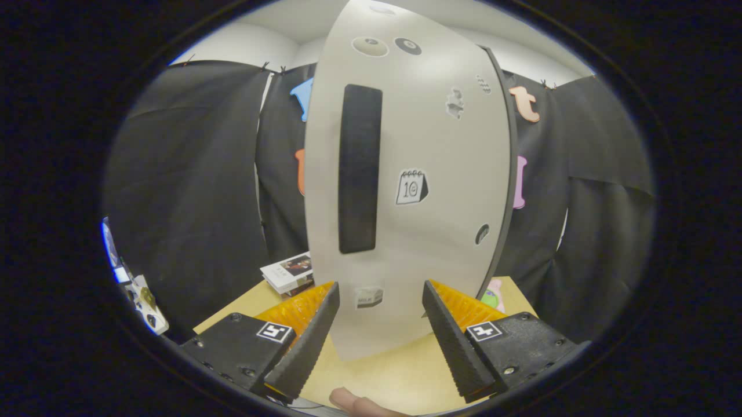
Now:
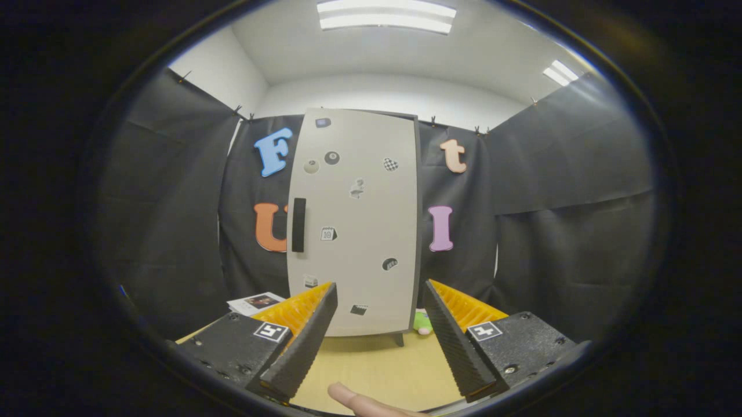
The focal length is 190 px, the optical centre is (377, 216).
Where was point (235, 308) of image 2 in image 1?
[268, 276]
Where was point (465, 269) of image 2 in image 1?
[532, 233]
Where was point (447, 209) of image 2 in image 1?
[523, 161]
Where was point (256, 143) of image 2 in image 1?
[292, 91]
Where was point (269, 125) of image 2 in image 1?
[304, 73]
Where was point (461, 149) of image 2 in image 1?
[532, 98]
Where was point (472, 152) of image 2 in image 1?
[543, 103]
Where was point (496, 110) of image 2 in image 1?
out of view
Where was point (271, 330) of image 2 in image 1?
on the gripper
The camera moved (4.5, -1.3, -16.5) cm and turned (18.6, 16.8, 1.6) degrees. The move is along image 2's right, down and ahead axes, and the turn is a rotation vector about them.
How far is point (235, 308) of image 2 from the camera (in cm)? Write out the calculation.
Same point in image 1: (268, 276)
Lens distortion: too large to triangulate
Depth by eye ≈ 47.7 cm
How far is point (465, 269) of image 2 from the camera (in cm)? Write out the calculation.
Same point in image 1: (532, 233)
Lens distortion: too large to triangulate
Depth by eye ≈ 110.8 cm
